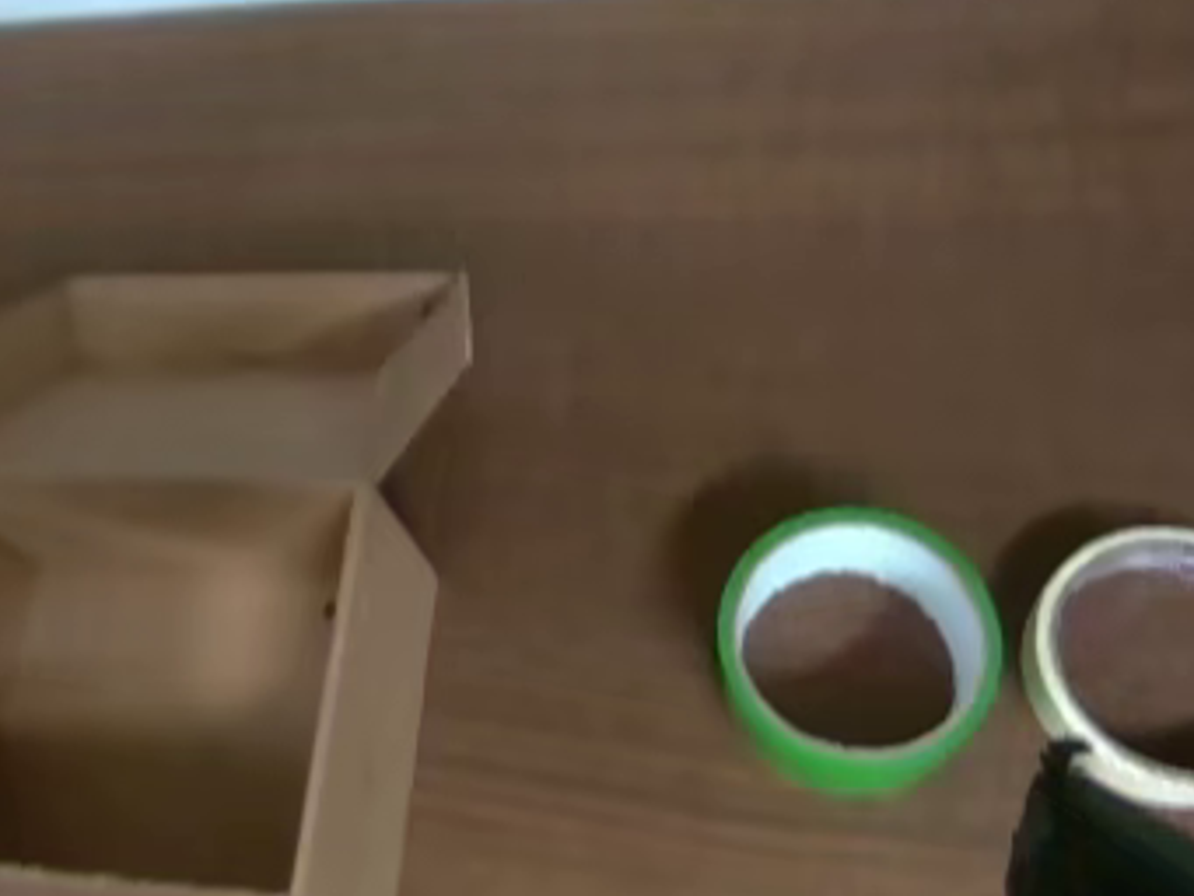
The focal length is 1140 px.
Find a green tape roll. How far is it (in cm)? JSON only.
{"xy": [831, 544], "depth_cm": 40.8}
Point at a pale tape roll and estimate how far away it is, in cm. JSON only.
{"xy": [1174, 551], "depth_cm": 39.6}
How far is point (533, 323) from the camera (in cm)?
51.4
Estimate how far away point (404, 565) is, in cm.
42.1
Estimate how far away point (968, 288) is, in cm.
47.6
